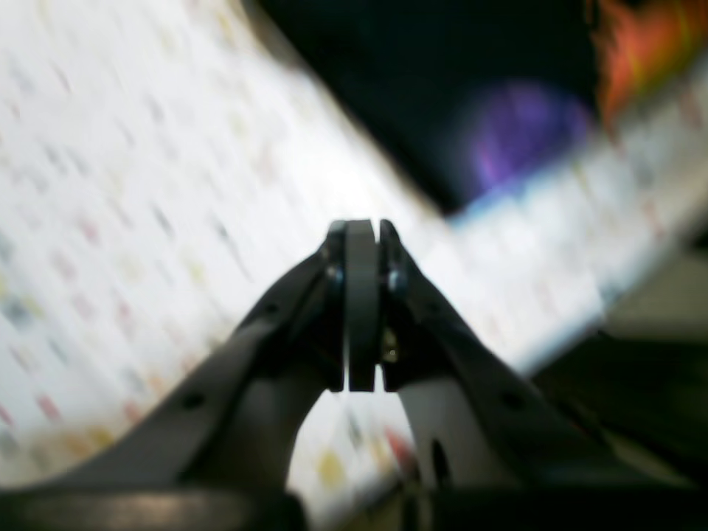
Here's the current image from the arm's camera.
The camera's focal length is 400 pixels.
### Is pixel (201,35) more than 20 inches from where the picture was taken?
no

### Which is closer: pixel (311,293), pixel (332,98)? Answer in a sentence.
Depth-wise, of pixel (311,293) and pixel (332,98), the nearer is pixel (311,293).

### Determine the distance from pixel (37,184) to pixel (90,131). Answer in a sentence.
The straight-line distance between pixel (37,184) and pixel (90,131) is 1.6 inches.

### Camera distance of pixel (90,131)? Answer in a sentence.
In camera coordinates, pixel (90,131) has a depth of 8.6 inches.

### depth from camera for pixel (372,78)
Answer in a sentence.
The range from the camera to pixel (372,78) is 8.2 inches.

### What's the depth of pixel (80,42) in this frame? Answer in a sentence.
Pixel (80,42) is at a depth of 8.9 inches.

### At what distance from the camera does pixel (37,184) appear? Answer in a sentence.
Seen from the camera, pixel (37,184) lies at a depth of 8.5 inches.

